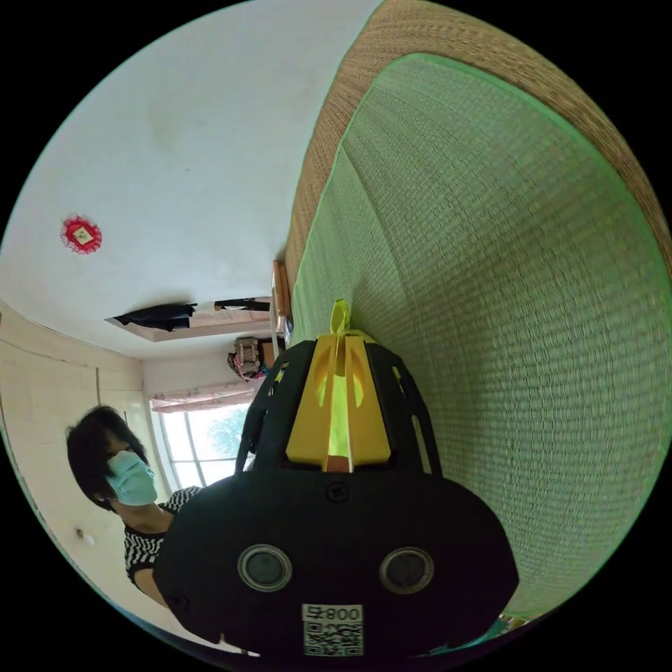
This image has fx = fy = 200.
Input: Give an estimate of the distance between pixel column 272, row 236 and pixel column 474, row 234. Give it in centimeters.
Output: 83.4 cm
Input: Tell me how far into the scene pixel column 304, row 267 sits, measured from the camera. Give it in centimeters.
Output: 54.4 cm
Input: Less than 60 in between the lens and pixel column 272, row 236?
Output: yes
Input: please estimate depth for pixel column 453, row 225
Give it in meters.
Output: 0.113 m
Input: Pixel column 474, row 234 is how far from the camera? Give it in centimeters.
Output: 10.0 cm
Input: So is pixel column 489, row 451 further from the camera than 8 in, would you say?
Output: no
